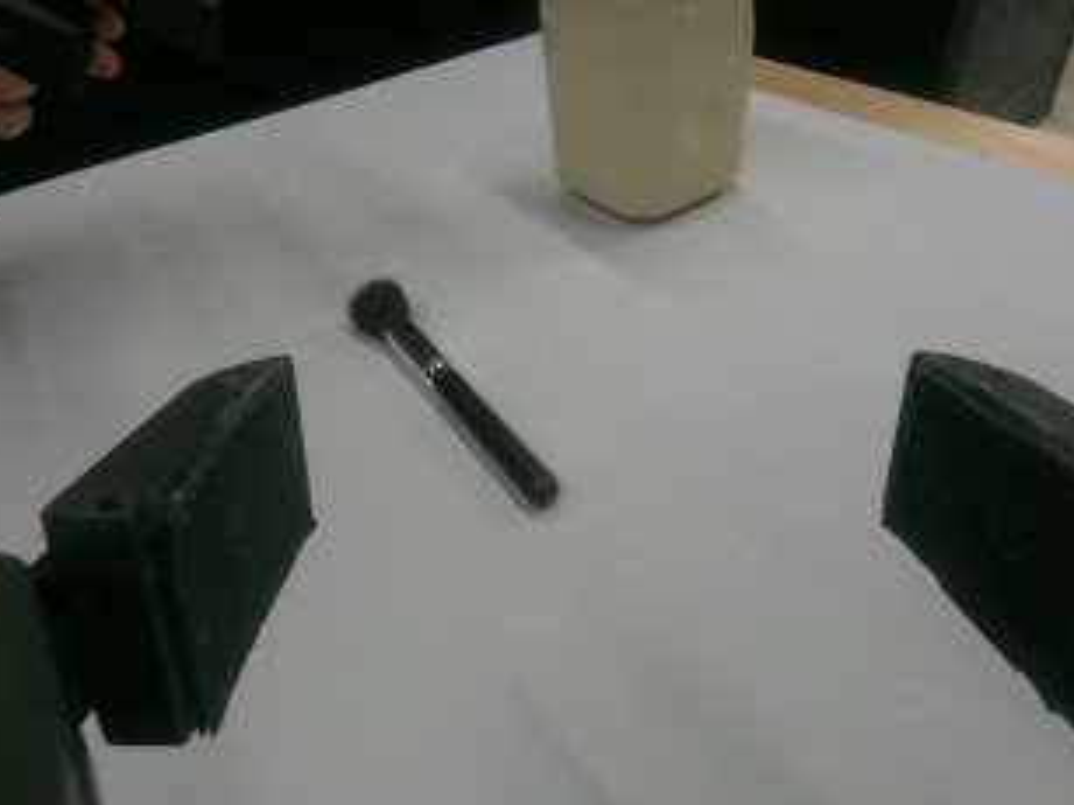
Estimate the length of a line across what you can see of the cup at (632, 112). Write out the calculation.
True span: about 9.6 cm
Endpoints: (550, 112), (743, 112)
Apparent span = 743 - 550 = 193 px
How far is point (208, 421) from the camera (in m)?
0.082
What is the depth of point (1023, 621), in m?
0.080
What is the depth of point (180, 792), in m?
0.193
